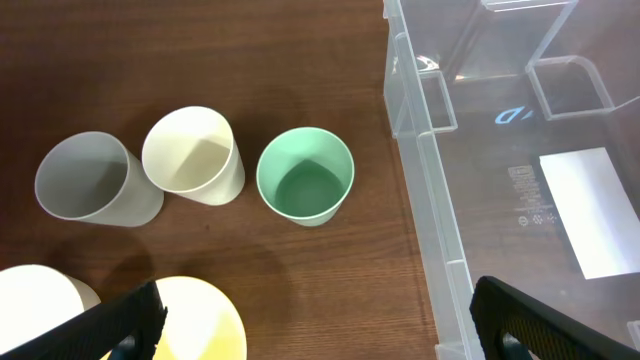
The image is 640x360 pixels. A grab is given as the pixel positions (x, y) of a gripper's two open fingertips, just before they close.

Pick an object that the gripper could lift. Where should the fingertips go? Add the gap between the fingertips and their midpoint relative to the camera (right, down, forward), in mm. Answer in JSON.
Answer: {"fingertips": [[202, 173], [252, 195]], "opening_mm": 52, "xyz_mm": [-84, 3, 288]}

